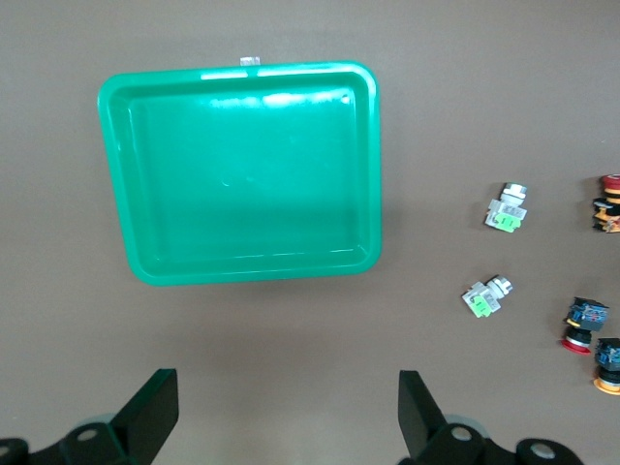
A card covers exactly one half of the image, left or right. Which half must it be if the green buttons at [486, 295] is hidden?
Right.
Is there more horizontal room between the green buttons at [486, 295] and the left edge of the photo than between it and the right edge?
Yes.
